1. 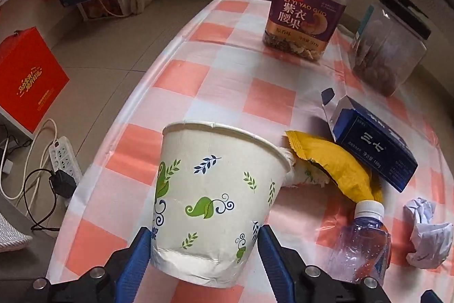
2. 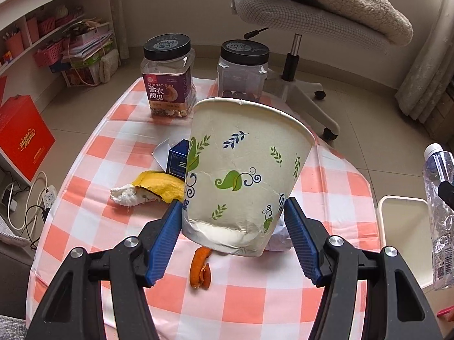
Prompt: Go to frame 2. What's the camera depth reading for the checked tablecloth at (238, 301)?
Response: 21.8 centimeters from the camera.

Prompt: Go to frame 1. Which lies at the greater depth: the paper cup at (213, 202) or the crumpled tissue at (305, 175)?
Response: I think the crumpled tissue.

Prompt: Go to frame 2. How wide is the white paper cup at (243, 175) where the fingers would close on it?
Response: Close to 6.3 centimeters.

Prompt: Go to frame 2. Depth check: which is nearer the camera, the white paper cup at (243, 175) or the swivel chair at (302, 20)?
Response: The white paper cup is nearer the lens.

